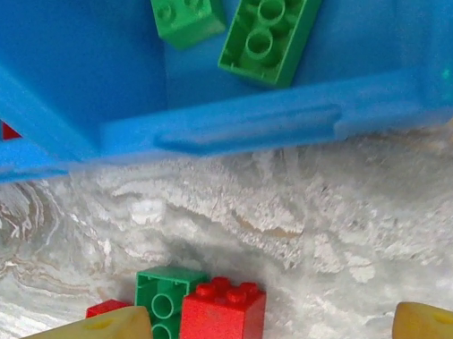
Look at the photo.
Picture a shutter sliding up over the image from the bottom. Which gets covered first: the green bricks at x=273, y=20 or the green brick at x=164, y=333? The green brick.
Measuring horizontal pixel position from the image's left edge, is the green brick at x=164, y=333 nearer to that edge than the green bricks at x=273, y=20? Yes.
To slide the green brick at x=164, y=333 until it touches the green bricks at x=273, y=20, which way, left or right, must the green brick at x=164, y=333 be pushed as seen in the image? Right.
